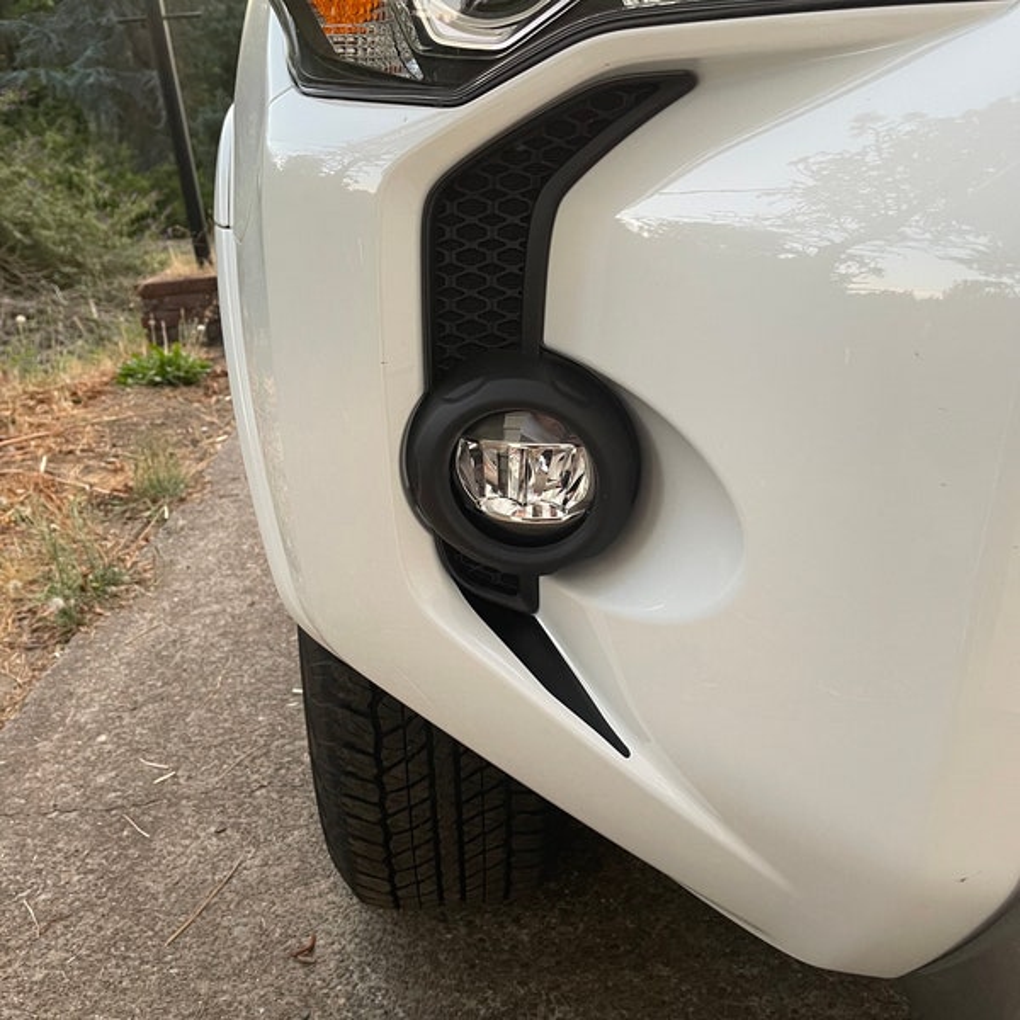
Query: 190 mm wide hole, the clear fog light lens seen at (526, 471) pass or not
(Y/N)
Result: Y
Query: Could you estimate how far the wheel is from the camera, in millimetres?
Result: around 1439 mm
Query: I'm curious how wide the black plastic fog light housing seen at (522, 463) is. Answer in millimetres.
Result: around 153 mm
